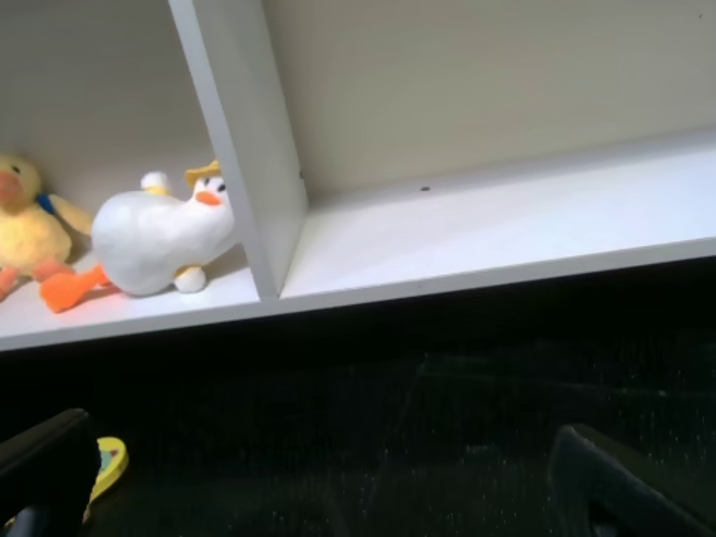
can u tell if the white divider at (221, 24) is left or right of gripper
It's left for the white divider at (221, 24).

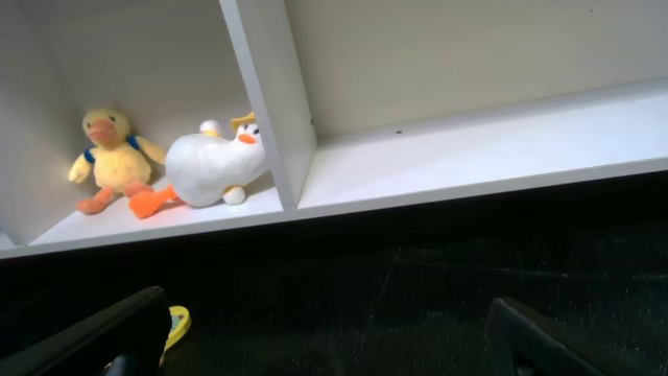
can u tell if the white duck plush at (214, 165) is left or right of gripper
It's left for the white duck plush at (214, 165).

